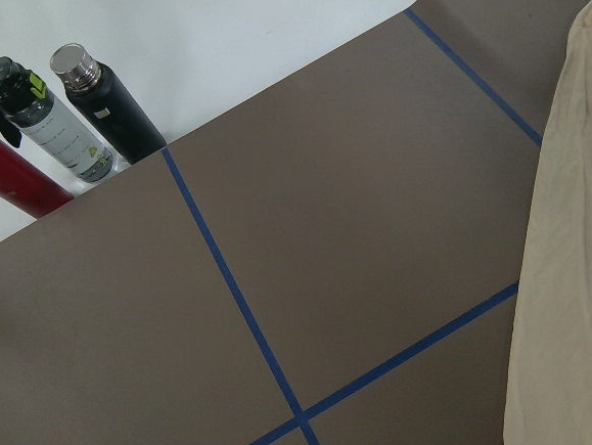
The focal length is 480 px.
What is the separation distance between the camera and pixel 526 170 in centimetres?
56.0

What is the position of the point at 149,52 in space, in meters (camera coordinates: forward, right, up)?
(0.884, -0.273, 0.317)

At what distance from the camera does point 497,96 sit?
1.987ft

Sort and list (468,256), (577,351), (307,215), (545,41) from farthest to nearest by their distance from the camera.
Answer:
(545,41), (307,215), (468,256), (577,351)

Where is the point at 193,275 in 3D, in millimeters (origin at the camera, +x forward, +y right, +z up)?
(579, -125, -65)

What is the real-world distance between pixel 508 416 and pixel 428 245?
190 mm

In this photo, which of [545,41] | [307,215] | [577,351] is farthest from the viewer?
[545,41]

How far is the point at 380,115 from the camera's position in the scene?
0.62 meters

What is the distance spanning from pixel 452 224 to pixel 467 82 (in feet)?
0.66

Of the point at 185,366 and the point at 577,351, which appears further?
the point at 185,366

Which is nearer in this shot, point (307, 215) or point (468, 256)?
point (468, 256)

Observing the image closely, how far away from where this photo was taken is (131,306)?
0.58 meters

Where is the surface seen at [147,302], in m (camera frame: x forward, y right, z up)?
(0.576, -0.181, -0.097)

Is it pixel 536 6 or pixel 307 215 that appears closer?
pixel 307 215

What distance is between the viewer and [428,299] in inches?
20.48

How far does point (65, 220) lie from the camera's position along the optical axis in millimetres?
644

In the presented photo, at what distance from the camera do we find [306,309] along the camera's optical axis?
0.54 m

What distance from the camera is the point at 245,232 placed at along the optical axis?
1.937ft

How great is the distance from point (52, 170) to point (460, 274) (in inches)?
26.43

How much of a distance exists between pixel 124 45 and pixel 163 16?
0.308ft

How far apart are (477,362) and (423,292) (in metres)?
0.09

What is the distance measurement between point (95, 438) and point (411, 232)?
0.42 metres

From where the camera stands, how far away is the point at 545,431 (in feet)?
1.48
